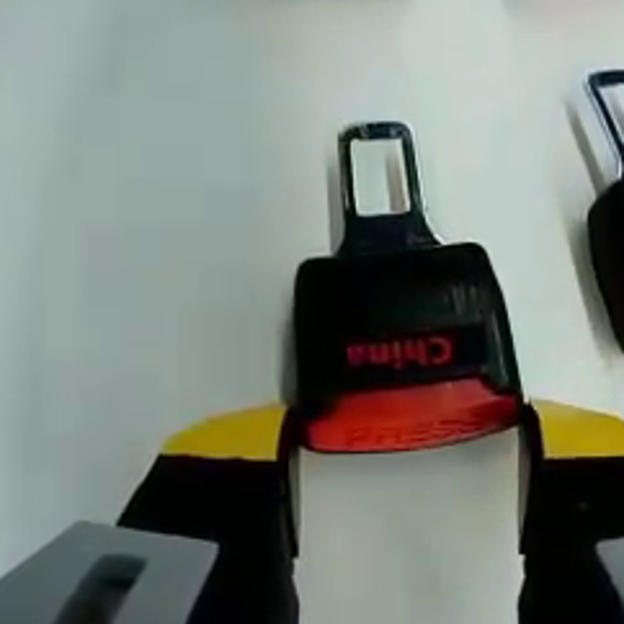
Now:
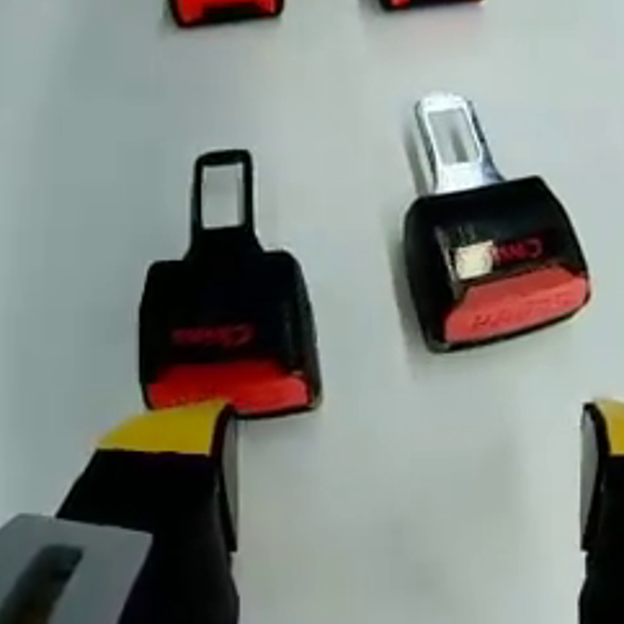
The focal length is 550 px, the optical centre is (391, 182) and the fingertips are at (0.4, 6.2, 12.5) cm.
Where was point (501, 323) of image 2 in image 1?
out of view
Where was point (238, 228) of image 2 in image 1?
[404, 215]
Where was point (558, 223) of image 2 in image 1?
out of view
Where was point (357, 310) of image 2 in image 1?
[545, 310]
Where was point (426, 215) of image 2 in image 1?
out of view
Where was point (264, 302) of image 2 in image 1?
[457, 308]
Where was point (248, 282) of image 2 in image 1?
[433, 282]
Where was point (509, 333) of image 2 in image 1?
out of view
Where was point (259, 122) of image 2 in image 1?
[400, 94]
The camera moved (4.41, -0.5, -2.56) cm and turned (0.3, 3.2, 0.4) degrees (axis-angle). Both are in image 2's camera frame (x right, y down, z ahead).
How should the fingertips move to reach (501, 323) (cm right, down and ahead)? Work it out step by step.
Match in image 1: out of view, so can't triangulate
Depth ≈ 15.0 cm
Right of the camera ≈ 3.1 cm
Down from the camera ≈ 4.0 cm
Offset = (right, down, depth) - fingertips = (3.1, 4.0, 15.0) - (0.4, 6.2, 12.5) = (2.7, -2.2, 2.5) cm
Between the fingers? no
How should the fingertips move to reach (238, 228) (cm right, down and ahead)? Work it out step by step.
Match in image 1: (404, 215)
Lens distortion: small
With the camera's turn undone = (404, 215) rotated by (-0.3, -3.2, -0.4) degrees = (374, 218)
Parallax in x = 374 - 238 = 136 px
Pixels from centre = 374 - 391 = -17 px
Depth = (focal length * move right - pixels from centre * move ahead) / parallax = (550 * 4.41 - (-17) * (-2.56)) / 136 = (2425.5 - 43.52) / 136 = 2381.98 / 136 = 17.5 cm
Right of the camera ≈ -5.1 cm
Down from the camera ≈ 1.5 cm
Offset = (right, down, depth) - fingertips = (-5.1, 1.5, 17.5) - (0.4, 6.2, 12.5) = (-5.5, -4.7, 5.0) cm
Between the fingers? no
